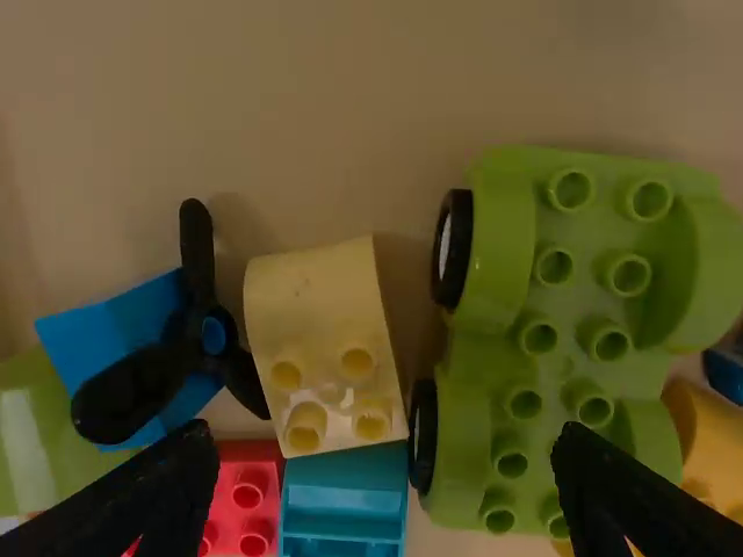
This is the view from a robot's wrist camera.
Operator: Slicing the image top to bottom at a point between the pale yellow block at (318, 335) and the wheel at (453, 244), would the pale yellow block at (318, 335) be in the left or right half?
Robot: Left
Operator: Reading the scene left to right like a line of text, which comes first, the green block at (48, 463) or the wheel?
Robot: The green block
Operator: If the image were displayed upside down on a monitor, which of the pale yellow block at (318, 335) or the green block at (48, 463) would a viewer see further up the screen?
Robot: The green block
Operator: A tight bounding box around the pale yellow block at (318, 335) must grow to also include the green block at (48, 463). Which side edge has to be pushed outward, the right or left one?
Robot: Left
